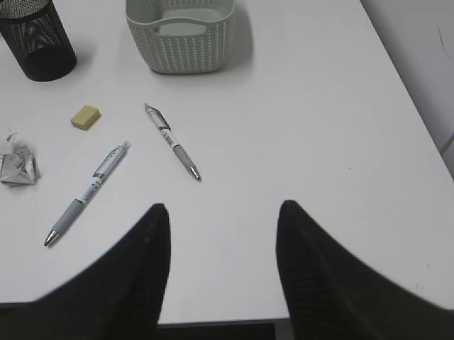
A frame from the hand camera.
Question: Relative to the claw's center line in the wrist camera, how far up or down is the basket at pixel (183, 35)?
Answer: 0.029 m up

Question: How far forward of the tool tip is the basket at pixel (183, 35), along the tool axis?
Answer: 0.377 m

Question: What is the Euclidean distance from the gripper fingertips to the waste paper at pixel (16, 163)?
Answer: 0.368 m

Question: Looking at the image, how far left or right of the fingertips is the basket at pixel (183, 35)?
Answer: 0.047 m to the left

